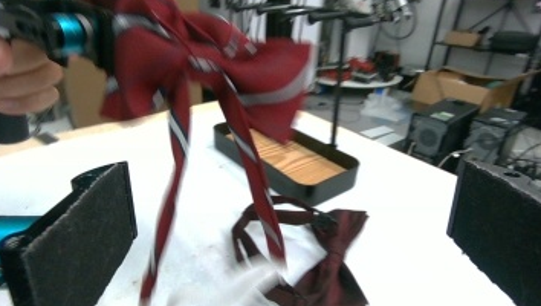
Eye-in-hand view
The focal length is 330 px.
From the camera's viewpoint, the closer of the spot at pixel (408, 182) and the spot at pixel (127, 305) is the spot at pixel (127, 305).
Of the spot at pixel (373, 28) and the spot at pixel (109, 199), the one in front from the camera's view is the spot at pixel (109, 199).
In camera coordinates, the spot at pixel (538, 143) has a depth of 2.2 metres.
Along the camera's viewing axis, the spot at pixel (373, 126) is 2.4 metres out.
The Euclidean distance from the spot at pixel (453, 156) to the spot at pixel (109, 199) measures 1.7 metres.
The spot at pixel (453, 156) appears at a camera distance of 1.5 metres.
